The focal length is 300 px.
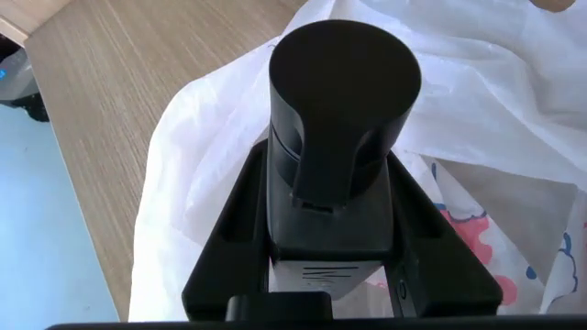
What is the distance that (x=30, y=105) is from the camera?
49.06 inches

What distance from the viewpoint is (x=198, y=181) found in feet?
0.684

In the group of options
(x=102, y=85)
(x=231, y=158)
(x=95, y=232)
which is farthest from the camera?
(x=102, y=85)

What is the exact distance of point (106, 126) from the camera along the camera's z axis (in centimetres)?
31.2

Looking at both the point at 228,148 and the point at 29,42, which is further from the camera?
the point at 29,42

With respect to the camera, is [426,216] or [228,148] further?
[228,148]

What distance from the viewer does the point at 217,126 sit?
0.220 m

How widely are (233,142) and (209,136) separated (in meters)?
0.026

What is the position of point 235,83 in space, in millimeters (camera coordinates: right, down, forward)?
(-42, -59, 221)

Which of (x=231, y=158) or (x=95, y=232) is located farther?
(x=95, y=232)

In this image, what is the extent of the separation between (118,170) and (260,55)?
183 millimetres

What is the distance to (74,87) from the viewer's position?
347 millimetres

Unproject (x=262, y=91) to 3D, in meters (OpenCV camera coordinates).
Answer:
(-0.020, -0.050, 0.204)

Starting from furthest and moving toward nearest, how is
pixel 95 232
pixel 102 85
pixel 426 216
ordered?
pixel 102 85, pixel 95 232, pixel 426 216

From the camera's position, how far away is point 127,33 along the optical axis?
35.3cm

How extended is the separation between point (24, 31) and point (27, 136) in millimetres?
1201

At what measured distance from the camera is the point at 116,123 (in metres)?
0.310

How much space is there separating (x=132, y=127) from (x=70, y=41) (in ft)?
0.622

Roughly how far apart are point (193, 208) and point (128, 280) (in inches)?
4.10

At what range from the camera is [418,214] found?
0.089 meters

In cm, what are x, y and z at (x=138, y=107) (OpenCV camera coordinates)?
(-16.0, -5.8, 30.9)

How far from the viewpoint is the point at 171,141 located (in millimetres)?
224
